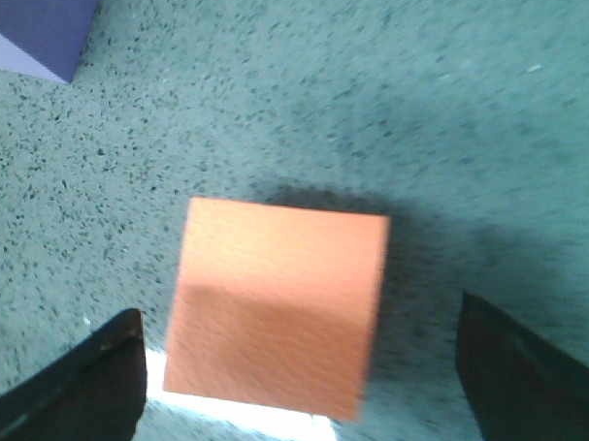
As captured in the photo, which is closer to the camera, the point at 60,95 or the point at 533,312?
the point at 533,312

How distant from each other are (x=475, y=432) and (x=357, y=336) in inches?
3.47

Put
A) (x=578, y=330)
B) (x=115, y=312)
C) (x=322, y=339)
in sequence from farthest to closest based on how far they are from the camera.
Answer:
(x=115, y=312) > (x=578, y=330) > (x=322, y=339)

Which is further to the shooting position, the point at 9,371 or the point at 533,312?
the point at 9,371

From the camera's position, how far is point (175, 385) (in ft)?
0.461

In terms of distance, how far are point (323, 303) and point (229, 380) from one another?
3.5 centimetres

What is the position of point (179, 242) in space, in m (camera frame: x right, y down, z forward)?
(-0.051, 0.010, 0.212)

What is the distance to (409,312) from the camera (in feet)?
0.644

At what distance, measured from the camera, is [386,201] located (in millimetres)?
204

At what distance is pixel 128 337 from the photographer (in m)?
0.103

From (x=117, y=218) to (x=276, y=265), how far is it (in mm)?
107

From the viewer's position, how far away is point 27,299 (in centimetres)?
21.6

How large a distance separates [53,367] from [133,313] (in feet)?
0.081

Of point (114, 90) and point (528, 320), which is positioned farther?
point (114, 90)

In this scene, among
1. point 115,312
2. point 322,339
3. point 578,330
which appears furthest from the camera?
point 115,312

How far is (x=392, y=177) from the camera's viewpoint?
20.5cm

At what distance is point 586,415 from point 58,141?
226 mm

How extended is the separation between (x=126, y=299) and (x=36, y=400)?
139mm

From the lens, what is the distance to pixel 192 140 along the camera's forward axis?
0.218 m

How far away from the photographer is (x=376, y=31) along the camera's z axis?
21.5cm

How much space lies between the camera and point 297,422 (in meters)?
0.196

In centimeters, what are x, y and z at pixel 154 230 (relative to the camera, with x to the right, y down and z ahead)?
(-6.2, 0.4, 21.4)

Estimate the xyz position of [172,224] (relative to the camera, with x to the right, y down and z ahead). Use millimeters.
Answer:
(-55, 2, 214)
